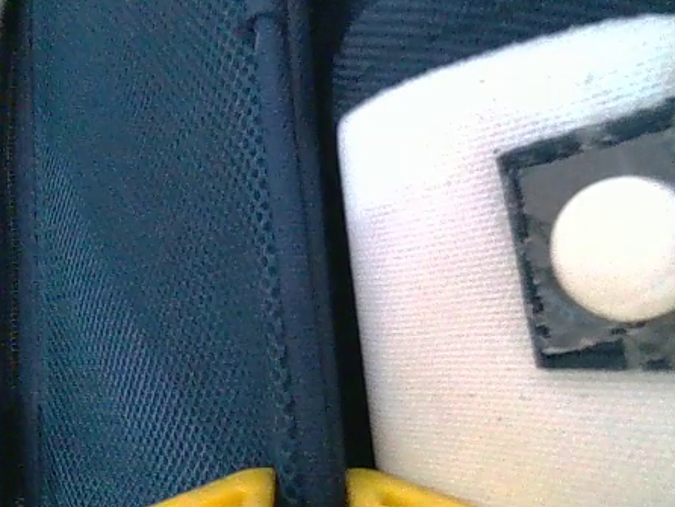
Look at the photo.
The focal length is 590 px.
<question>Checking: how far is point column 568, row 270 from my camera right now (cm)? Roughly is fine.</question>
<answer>7 cm.</answer>
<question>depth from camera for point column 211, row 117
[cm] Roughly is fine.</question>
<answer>11 cm.</answer>
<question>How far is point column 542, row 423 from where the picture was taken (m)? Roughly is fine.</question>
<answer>0.07 m.</answer>
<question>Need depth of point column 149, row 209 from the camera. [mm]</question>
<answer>124 mm.</answer>
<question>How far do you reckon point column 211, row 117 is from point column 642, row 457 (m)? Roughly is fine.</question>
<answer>0.09 m.</answer>
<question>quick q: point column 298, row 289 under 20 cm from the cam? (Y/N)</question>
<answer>Y.</answer>
